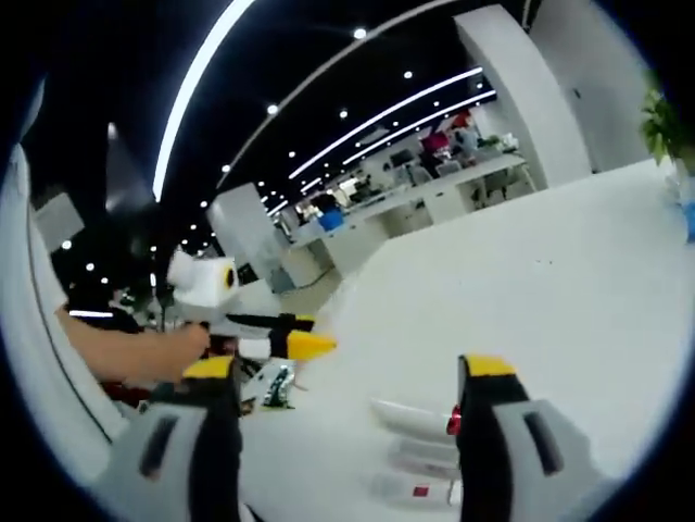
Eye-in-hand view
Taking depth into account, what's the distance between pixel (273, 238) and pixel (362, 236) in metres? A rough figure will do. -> About 2.0 metres apart.
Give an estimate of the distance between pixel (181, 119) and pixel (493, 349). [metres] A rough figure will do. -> Just about 2.5 metres.
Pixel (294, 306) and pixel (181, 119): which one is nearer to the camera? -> Pixel (181, 119) is the nearer one.
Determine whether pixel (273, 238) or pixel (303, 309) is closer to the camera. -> The closer one is pixel (303, 309).
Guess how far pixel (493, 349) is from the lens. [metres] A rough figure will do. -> Its depth is about 0.3 metres.
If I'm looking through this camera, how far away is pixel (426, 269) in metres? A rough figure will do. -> About 0.7 metres from the camera.
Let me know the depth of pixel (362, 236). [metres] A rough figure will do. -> Looks like 2.8 metres.
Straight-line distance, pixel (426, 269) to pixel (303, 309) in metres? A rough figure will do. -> Approximately 2.5 metres.
